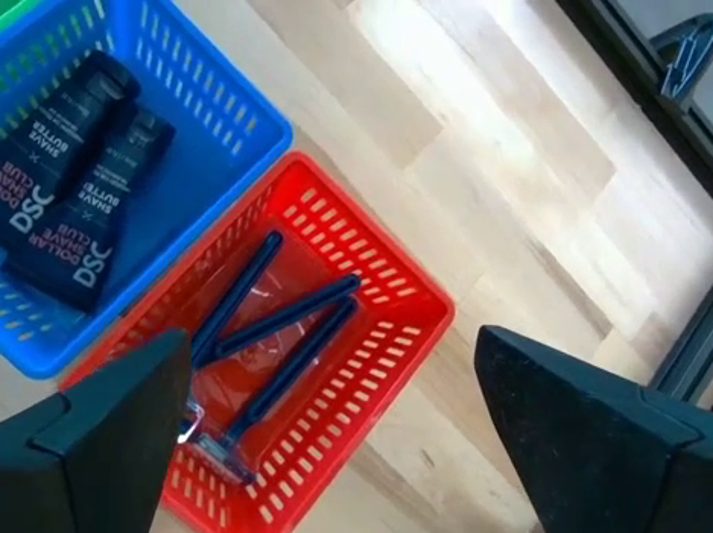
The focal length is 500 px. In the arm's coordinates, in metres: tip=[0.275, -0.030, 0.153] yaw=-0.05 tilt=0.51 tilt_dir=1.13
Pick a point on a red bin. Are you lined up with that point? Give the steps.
Red bin: pixel (316, 365)
Going straight down, the gripper lands at: (257, 340)
Gap right in the picture ≈ 0.035 m
Gap up in the picture ≈ -0.013 m
Picture right, in the arm's axes = (cos(yaw), sin(yaw)) = (cos(-0.05), sin(-0.05)) = (0.999, -0.050)
Picture up, in the arm's axes = (-sin(yaw), cos(yaw)) = (0.050, 0.999)
Move = gap right × picture right + gap up × picture up = 0.035 × (0.999, -0.050) + (-0.013) × (0.050, 0.999) = (0.034, -0.015) m
New position = tip + move = (0.275, -0.030) + (0.034, -0.015) = (0.309, -0.045) m
Distance to move = √(0.034² + (-0.015)²) = 0.037 m
Lined up (within 0.02 m)? 0.037 ≥ 0.02, so no
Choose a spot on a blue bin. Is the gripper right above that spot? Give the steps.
Blue bin: pixel (212, 91)
Going straight down, the gripper lands at: (257, 340)
Gap right in the picture ≈ -0.027 m
Gap up in the picture ≈ 0.121 m
Picture right, in the arm's axes = (cos(yaw), sin(yaw)) = (cos(-0.05), sin(-0.05)) = (0.999, -0.050)
Picture up, in the arm's axes = (-sin(yaw), cos(yaw)) = (0.050, 0.999)
Move = gap right × picture right + gap up × picture up = -0.027 × (0.999, -0.050) + 0.121 × (0.050, 0.999) = (-0.021, 0.122) m
New position = tip + move = (0.275, -0.030) + (-0.021, 0.122) = (0.254, 0.092) m
Distance to move = √((-0.021)² + 0.122²) = 0.124 m
Lined up (within 0.02 m)? 0.124 ≥ 0.02, so no
